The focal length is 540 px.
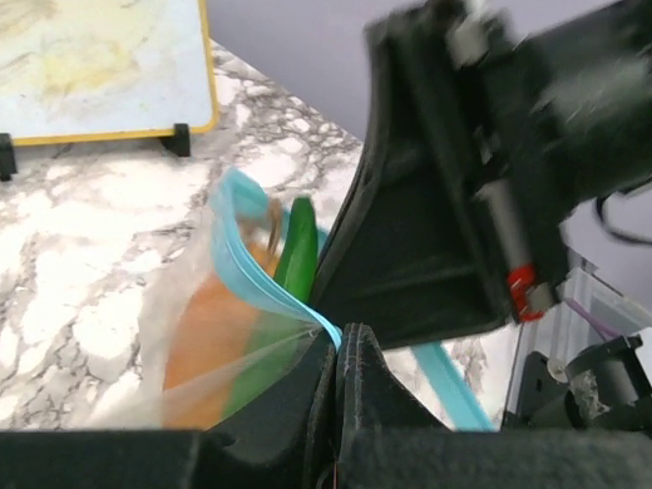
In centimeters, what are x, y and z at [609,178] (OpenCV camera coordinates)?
(8.4, -2.0, 15.5)

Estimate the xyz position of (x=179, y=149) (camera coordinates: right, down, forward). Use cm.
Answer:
(-13.5, -8.8, 52.4)

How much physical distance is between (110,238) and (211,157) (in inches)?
5.75

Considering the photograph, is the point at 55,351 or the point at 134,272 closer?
the point at 55,351

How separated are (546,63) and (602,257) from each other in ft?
2.12

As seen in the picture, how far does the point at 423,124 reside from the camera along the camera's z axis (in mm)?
151

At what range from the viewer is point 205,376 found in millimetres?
193

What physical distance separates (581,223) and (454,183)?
0.62 m

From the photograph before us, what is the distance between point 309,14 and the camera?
2.220ft

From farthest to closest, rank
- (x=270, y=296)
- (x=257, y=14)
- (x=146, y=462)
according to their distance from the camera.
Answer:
(x=257, y=14)
(x=270, y=296)
(x=146, y=462)

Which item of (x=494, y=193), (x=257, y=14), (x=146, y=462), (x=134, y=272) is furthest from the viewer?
(x=257, y=14)

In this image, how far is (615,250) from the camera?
696mm

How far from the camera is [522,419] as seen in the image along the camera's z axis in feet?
1.65

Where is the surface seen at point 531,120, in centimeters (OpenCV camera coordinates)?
(5.3, -3.2, 13.8)

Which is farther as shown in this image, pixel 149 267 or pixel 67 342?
pixel 149 267

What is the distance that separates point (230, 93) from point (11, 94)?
0.24m

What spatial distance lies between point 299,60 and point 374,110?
0.60 meters

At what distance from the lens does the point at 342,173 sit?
635 mm

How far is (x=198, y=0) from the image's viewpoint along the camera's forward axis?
1.718ft

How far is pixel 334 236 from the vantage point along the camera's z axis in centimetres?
19.0

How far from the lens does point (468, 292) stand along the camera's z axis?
0.17 metres

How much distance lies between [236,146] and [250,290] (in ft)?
1.42

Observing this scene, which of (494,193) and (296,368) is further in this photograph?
(494,193)
